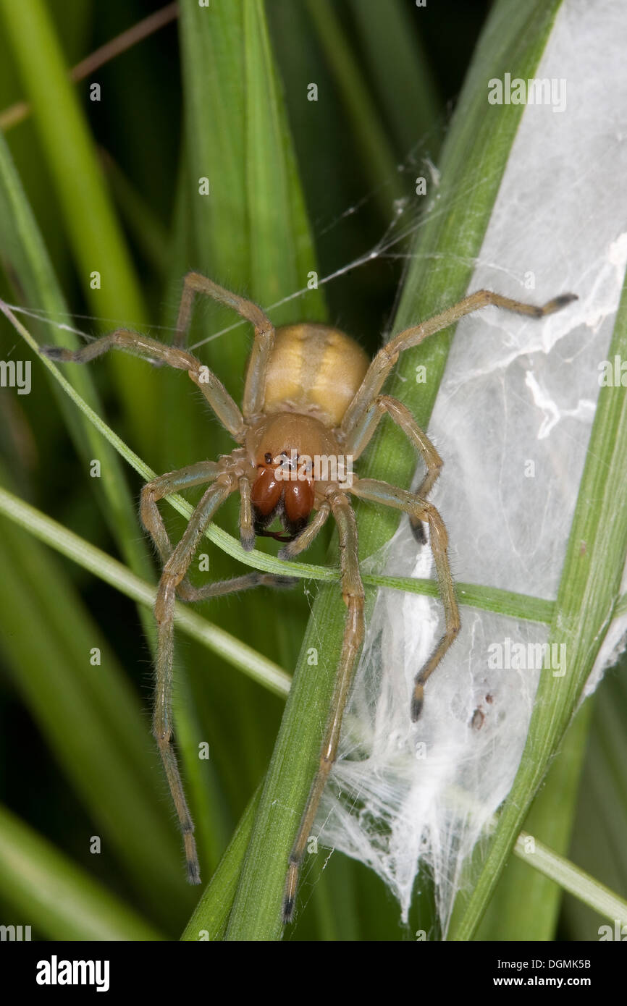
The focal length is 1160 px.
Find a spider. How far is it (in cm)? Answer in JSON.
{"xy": [288, 488], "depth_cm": 6.7}
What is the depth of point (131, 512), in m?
0.063
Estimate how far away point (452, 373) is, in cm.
6.2
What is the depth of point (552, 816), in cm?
6.0
